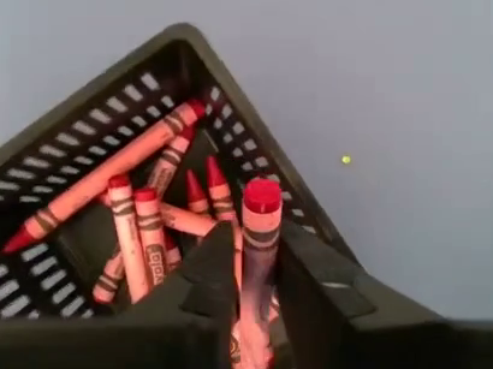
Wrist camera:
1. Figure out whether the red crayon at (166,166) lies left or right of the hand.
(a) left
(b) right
(a) left
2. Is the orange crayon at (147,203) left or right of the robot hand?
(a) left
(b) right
(a) left
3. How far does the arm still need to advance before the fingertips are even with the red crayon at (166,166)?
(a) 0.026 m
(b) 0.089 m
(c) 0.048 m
(c) 0.048 m
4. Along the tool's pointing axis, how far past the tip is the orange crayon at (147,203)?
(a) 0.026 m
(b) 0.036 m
(b) 0.036 m
